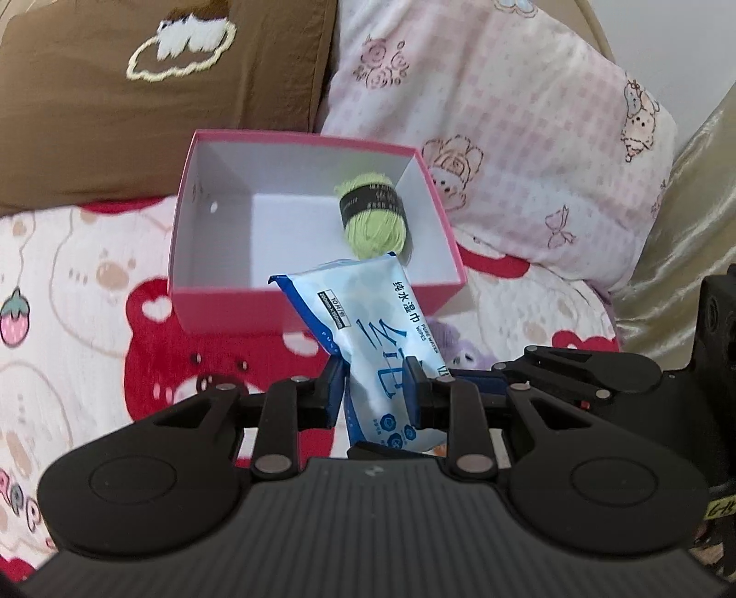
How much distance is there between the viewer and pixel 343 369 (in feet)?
0.460

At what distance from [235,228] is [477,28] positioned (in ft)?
1.318

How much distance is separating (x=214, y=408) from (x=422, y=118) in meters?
0.432

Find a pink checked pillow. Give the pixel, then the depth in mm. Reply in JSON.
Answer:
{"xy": [506, 138], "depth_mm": 431}

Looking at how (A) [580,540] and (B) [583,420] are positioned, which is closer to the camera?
(A) [580,540]

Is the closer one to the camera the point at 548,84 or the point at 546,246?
the point at 548,84

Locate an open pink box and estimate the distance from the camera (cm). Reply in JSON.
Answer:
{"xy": [230, 308], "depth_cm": 28.6}

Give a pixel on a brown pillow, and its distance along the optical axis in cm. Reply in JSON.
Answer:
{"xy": [138, 115], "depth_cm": 31.4}

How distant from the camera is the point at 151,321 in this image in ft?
1.046

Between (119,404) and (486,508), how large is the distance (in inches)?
14.10

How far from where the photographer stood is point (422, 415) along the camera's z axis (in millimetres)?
101

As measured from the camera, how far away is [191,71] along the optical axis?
0.310m

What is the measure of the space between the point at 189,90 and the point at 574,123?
52.3 cm

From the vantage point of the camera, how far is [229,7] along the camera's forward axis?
28.4 cm

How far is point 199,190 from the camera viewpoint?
39.2 centimetres

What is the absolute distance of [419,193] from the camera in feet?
1.402

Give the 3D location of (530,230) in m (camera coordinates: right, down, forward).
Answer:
(0.252, -0.084, 0.499)

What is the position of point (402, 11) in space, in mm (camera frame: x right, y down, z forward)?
(37, -324, 312)

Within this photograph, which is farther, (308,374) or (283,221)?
(283,221)

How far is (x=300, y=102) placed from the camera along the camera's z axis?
384 millimetres

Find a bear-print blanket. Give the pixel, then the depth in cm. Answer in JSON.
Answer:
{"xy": [92, 276], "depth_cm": 31.6}
